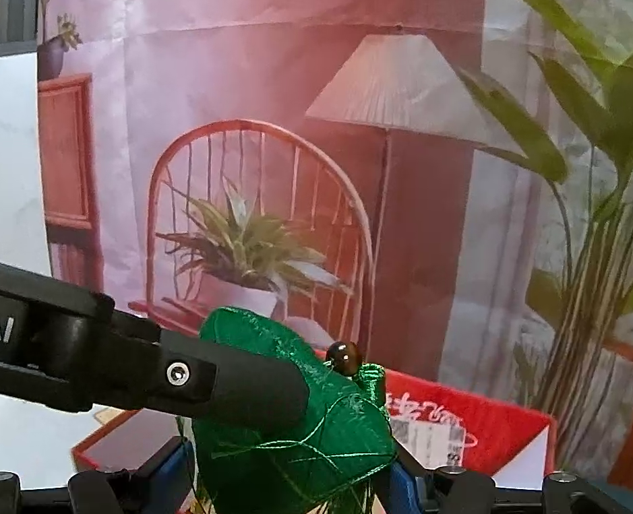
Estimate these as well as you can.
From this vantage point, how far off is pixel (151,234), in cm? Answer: 87.2cm
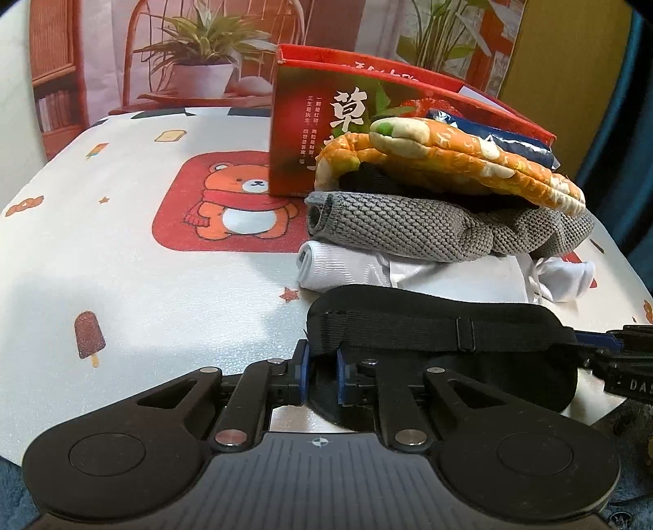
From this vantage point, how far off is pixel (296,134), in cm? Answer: 22.7cm
